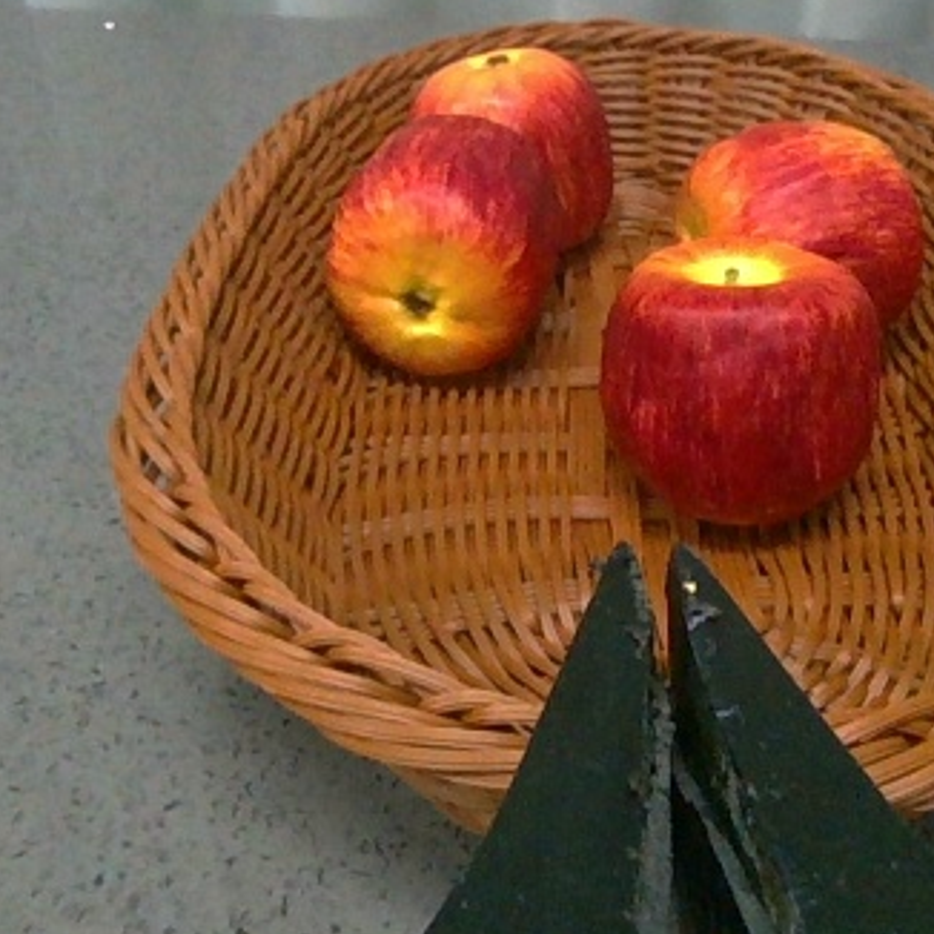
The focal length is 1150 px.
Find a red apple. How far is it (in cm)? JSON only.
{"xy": [442, 265], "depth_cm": 30.8}
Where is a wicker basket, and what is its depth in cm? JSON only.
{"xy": [376, 537], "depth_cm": 28.3}
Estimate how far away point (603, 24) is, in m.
0.45
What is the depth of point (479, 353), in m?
0.32
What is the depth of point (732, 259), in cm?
28.1
